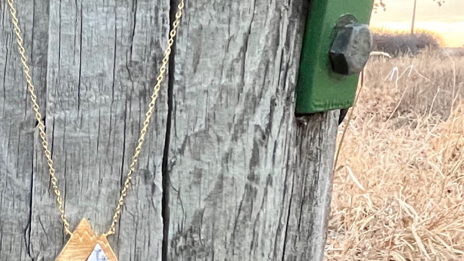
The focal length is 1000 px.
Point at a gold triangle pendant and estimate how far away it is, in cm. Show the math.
Pixel: (86, 249)
Endpoints: (62, 249), (112, 250)
Span in the image = sqrt((112 - 62)**2 + (250 - 249)**2) = 50 px
Actual span ~ 1.8 cm
Distance from the camera = focal length * actual span / span in the image = 1000 * 1.8 / 50 = 36.0 cm
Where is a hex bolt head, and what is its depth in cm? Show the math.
Pixel: (350, 48)
Endpoints: (343, 74), (358, 23)
Span in the image = sqrt((358 - 343)**2 + (74 - 23)**2) = 53 px
Actual span ~ 2.0 cm
Distance from the camera = focal length * actual span / span in the image = 1000 * 2.0 / 53 = 37.7 cm
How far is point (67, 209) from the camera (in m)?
0.363
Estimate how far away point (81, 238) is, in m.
0.362
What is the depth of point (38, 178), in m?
0.360
